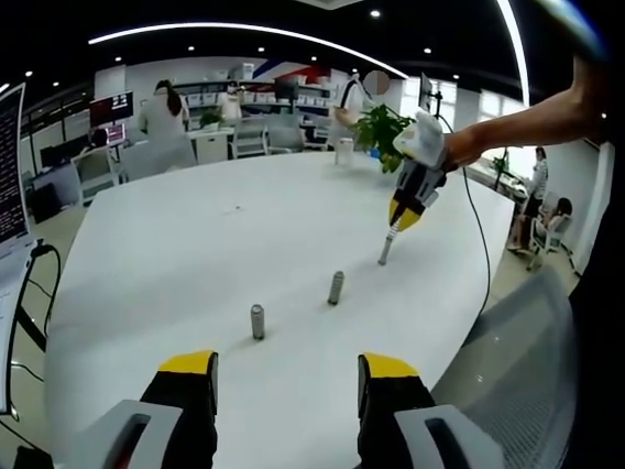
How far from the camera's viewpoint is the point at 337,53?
4.77 m

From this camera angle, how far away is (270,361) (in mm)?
246

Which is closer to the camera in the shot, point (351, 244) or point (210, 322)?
point (210, 322)

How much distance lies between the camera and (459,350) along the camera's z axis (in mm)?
280

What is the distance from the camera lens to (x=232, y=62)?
4366 millimetres

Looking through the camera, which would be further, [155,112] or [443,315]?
[155,112]

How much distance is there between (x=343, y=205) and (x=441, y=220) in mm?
338

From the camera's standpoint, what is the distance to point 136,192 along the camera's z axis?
0.71 m

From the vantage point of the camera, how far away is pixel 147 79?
11.356 ft

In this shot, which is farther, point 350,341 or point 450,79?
point 450,79

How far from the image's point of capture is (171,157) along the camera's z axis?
3.664 ft

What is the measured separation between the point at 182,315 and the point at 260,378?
0.494ft

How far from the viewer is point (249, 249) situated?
447 mm

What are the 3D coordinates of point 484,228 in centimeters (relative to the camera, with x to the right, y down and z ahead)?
(64.6, -3.4, 69.7)

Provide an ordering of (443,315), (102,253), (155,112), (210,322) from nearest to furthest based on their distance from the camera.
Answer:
(210,322), (443,315), (102,253), (155,112)

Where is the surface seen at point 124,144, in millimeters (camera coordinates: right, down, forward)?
(-2478, -1281, 2212)

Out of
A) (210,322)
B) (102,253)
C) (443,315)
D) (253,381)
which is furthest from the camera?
(102,253)

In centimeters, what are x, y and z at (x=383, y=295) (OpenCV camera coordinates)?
(12.0, 10.0, 36.8)

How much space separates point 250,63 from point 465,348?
6.50m

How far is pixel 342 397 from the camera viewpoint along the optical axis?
0.21 m

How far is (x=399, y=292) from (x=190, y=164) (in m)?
1.33

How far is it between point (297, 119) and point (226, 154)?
1040mm

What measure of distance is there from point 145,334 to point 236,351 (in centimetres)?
13.7
